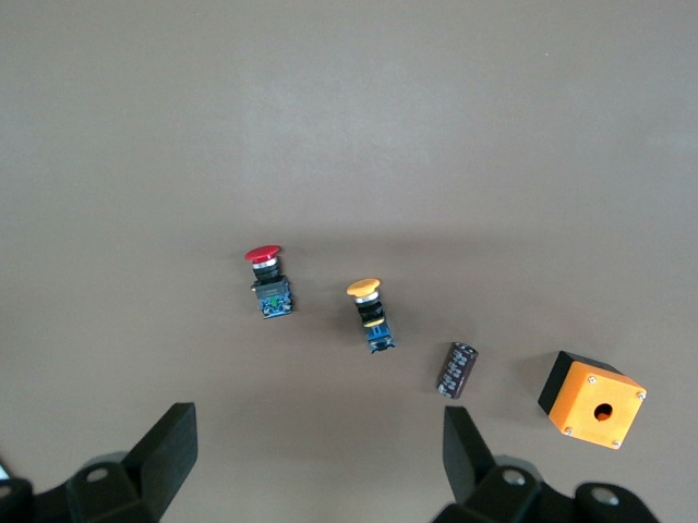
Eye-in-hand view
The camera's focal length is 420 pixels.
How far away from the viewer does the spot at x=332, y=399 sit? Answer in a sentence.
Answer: The spot at x=332, y=399 is at a depth of 53.0 cm.
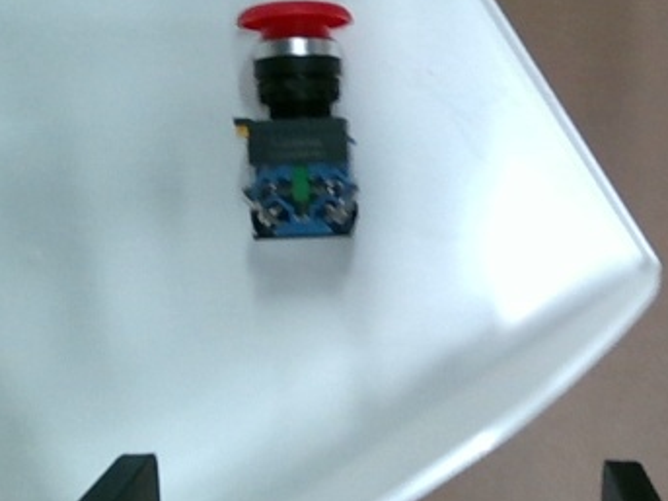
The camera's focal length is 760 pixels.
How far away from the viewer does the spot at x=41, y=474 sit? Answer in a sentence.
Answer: The spot at x=41, y=474 is at a depth of 30.0 cm.
